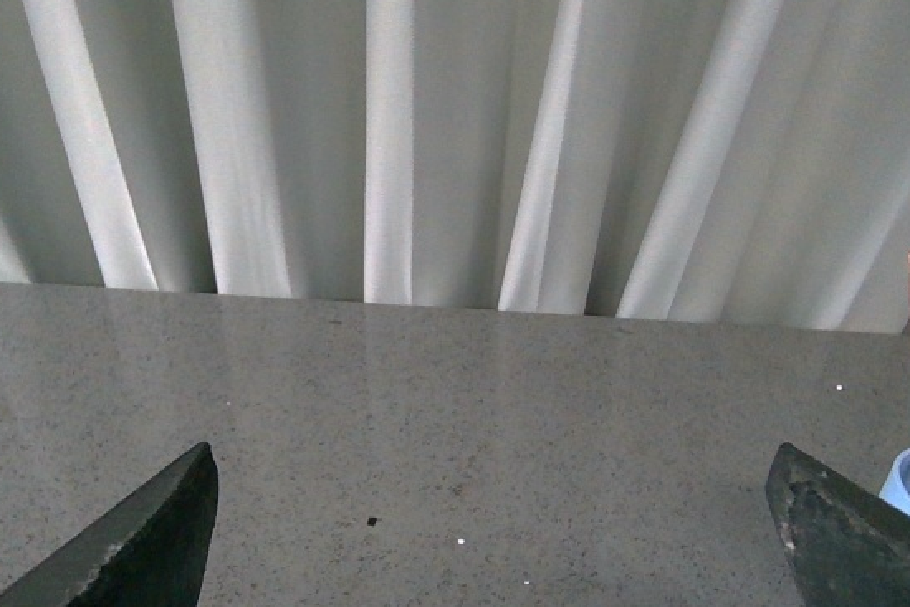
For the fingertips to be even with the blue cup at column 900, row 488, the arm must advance 16.8 centimeters.
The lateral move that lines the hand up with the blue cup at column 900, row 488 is 23.2 centimeters to the right.
